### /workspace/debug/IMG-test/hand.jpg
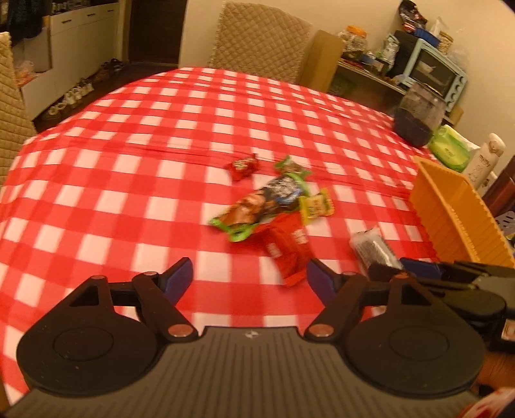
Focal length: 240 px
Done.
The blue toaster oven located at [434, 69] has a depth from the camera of 864 mm.
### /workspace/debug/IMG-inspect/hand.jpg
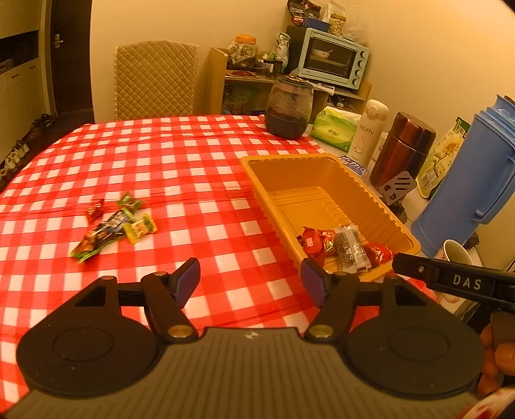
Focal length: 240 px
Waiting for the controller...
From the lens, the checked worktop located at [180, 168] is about 462 mm away.
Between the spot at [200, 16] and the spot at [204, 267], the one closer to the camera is the spot at [204, 267].
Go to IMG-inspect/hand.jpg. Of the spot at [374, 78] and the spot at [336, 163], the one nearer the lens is the spot at [336, 163].
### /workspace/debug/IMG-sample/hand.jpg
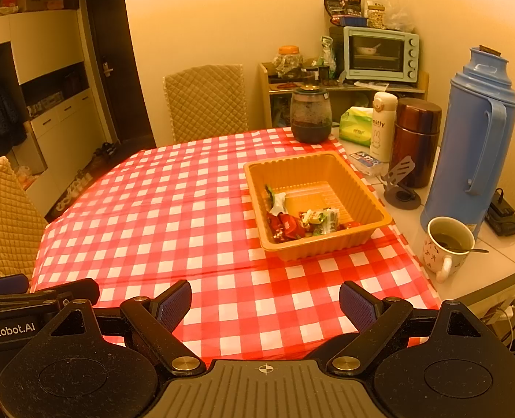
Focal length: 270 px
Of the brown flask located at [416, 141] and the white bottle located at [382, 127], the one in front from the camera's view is the brown flask.
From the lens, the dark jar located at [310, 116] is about 737 mm away.
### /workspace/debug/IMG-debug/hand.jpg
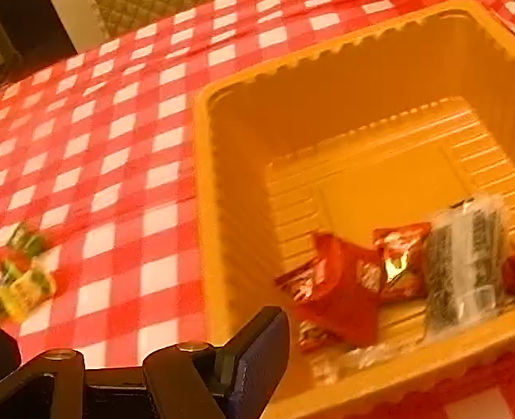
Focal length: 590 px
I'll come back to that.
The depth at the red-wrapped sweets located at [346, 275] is 299 mm.
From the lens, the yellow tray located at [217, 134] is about 392 mm away.
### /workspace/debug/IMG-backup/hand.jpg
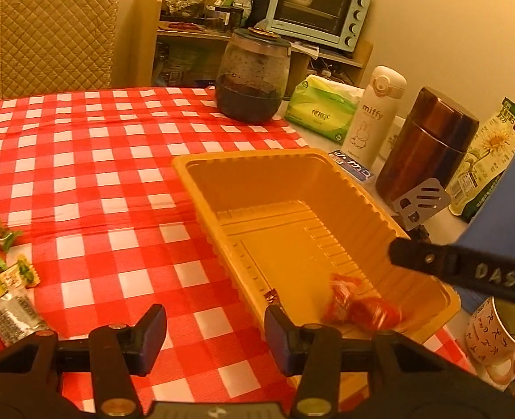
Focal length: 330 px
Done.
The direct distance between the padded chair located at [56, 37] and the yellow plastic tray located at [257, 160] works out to 957 mm.
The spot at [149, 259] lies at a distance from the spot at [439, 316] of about 280 mm.
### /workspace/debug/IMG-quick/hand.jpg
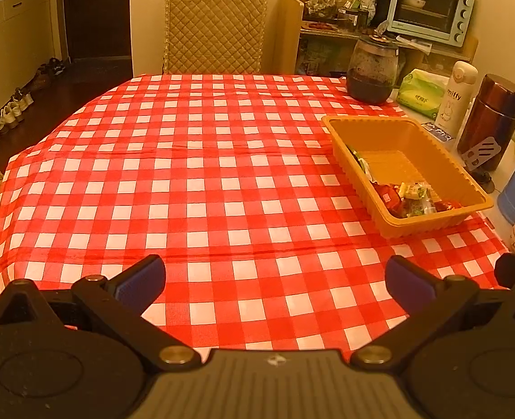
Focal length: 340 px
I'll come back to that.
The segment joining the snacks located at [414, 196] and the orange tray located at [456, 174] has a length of 100 mm.
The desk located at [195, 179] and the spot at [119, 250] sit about 172 mm from each other.
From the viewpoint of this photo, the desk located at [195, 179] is 522 mm away.
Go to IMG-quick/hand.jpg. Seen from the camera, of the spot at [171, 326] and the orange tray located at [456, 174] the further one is the orange tray located at [456, 174].
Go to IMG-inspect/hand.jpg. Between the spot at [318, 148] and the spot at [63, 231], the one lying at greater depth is the spot at [318, 148].
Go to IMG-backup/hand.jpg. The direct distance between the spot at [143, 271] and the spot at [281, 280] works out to 137 mm.
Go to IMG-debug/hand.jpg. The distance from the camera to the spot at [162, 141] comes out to 524 mm.
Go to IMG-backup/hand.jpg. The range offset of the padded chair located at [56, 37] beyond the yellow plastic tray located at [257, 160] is 470 mm.
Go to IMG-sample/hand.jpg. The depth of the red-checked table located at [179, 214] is 578 mm.
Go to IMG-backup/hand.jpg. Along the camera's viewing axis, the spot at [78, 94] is 533 mm out.
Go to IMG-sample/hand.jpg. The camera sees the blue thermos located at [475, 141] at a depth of 299 mm.
